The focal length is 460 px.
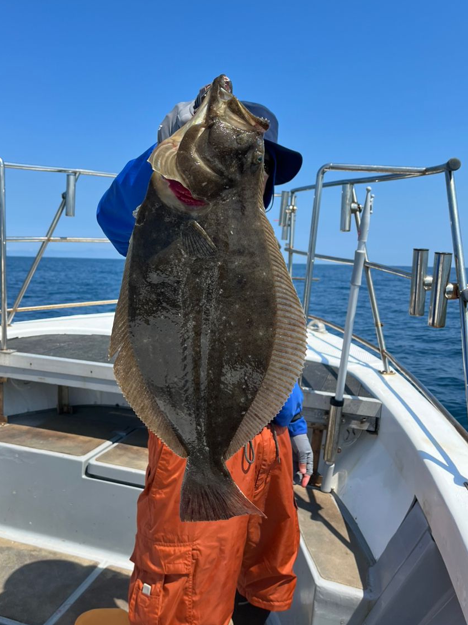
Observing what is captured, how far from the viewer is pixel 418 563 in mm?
2296

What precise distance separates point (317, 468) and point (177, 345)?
8.17ft

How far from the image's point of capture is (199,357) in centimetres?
153

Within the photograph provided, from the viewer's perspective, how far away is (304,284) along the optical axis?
139 inches

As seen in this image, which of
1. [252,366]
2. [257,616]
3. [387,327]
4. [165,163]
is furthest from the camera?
[387,327]

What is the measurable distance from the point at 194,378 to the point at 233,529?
712 millimetres

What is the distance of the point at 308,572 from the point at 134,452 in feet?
5.54

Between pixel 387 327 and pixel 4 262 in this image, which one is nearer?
pixel 4 262

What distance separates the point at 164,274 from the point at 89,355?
2789 millimetres

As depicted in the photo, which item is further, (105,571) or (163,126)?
(105,571)

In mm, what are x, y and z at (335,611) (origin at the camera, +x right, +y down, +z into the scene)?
(520, 1534, 2440)

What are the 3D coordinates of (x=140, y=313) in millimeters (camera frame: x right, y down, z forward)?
(-305, 1, 1508)

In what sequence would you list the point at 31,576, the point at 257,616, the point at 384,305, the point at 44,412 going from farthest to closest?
1. the point at 384,305
2. the point at 44,412
3. the point at 31,576
4. the point at 257,616

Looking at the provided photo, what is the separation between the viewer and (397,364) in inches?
142

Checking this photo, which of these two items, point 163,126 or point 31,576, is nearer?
point 163,126

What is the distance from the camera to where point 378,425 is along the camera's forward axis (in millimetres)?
3276

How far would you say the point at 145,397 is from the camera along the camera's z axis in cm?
161

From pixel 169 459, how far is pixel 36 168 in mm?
3496

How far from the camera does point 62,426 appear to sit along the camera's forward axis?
13.8ft

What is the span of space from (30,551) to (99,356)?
1.54 metres

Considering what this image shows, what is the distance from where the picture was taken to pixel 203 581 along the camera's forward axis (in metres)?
1.80

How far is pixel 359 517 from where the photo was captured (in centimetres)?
308

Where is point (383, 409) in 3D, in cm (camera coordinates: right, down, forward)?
(102, 66, 322)
